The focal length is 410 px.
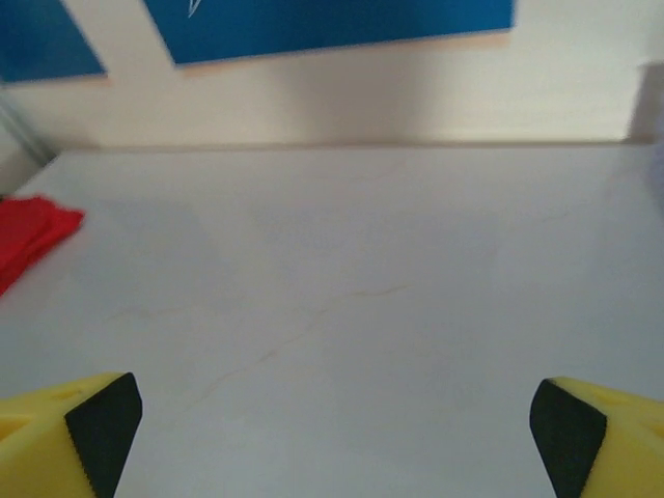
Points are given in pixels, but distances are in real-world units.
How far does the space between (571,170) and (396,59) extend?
217 mm

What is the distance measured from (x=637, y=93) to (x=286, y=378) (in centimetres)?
42.5

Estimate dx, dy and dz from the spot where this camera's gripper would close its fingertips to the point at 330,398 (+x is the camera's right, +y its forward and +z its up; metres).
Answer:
(-0.001, 0.220, -0.082)

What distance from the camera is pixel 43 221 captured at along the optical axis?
21.17 inches

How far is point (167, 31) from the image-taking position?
1.652ft

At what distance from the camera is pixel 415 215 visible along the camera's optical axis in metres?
0.43

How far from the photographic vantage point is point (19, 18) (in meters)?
0.56

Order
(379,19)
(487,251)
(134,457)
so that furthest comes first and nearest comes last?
(379,19) > (487,251) > (134,457)

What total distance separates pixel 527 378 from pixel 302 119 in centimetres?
40.5

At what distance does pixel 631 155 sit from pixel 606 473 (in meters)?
0.45

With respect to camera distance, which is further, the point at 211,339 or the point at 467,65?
the point at 467,65

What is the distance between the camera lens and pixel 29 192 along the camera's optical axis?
2.220ft

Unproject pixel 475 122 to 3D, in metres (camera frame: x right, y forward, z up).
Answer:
(0.168, 0.467, 0.145)

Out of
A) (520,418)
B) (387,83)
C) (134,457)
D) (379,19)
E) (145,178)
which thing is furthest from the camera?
(145,178)

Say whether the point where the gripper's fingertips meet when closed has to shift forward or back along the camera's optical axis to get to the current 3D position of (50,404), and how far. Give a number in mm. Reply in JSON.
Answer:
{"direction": "back", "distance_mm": 20}

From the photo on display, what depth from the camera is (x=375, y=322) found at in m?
0.35

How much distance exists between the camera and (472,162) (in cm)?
46.3

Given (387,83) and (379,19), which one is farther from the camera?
(387,83)

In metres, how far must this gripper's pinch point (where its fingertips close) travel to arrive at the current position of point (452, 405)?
0.23

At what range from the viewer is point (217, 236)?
480 millimetres

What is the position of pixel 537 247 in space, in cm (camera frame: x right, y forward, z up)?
(18.6, 36.3, 0.1)

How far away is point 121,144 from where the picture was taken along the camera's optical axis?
2.285 feet

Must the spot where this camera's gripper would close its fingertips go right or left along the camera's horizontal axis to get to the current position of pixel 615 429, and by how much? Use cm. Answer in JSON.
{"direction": "right", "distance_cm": 4.7}

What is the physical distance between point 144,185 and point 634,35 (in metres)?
0.60

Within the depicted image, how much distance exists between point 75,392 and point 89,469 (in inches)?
0.58

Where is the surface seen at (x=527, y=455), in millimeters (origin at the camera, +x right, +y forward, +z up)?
(126, 257, -132)

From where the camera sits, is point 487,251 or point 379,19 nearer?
point 487,251
